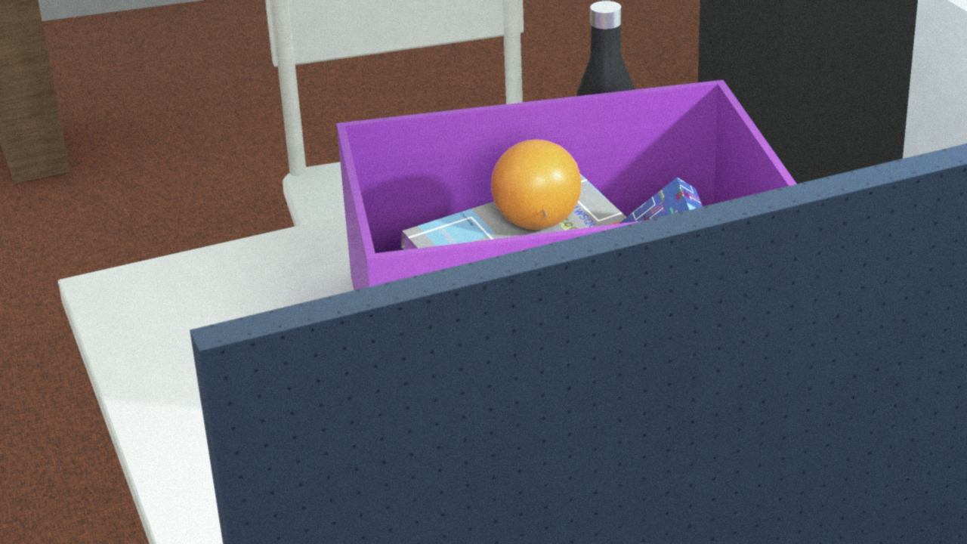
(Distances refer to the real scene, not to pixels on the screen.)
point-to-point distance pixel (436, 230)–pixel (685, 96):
0.29 m
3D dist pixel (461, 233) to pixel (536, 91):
2.66 m
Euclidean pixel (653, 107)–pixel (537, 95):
2.52 m
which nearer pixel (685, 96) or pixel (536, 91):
pixel (685, 96)
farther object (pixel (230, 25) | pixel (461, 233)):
pixel (230, 25)
